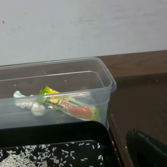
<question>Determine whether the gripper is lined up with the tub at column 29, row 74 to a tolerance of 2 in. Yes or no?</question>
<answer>no</answer>
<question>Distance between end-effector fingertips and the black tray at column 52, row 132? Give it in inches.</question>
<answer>7.5</answer>
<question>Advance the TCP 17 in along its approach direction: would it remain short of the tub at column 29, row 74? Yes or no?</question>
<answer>no</answer>
